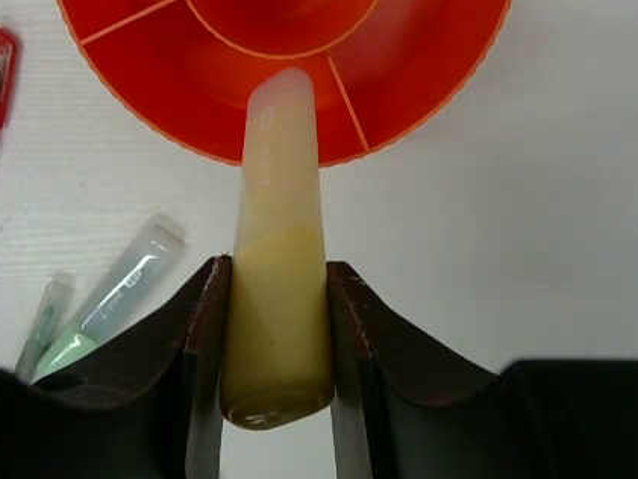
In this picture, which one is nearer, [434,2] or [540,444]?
[540,444]

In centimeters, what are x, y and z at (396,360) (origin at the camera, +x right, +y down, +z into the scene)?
(1.1, 1.7, 8.5)

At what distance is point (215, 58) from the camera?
0.825 ft

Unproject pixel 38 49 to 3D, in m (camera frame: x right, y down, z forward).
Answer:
(-0.136, -0.092, 0.273)

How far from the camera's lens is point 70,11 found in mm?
184

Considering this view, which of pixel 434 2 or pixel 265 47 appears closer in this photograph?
pixel 265 47

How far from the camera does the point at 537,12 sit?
282 mm

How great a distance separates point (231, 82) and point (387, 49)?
70mm

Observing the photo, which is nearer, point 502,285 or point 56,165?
point 56,165

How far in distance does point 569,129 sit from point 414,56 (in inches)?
4.30

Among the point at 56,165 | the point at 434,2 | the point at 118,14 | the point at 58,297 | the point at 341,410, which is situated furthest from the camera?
the point at 58,297

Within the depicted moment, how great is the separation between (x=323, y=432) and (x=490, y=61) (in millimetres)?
244

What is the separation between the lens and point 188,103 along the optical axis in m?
0.23

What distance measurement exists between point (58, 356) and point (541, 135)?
28.9 centimetres

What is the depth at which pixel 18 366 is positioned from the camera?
1.145 ft

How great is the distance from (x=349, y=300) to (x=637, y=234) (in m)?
0.28

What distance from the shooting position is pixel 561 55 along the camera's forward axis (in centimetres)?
29.2

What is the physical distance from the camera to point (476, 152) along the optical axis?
12.26 inches

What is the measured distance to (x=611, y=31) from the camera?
289 mm

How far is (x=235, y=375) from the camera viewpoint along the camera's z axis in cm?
11.6

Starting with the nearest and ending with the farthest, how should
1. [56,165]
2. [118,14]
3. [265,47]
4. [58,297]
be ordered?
[265,47] → [118,14] → [56,165] → [58,297]

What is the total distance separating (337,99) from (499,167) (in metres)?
0.13

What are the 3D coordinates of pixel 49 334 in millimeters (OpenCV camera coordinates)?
(-157, 55, 341)
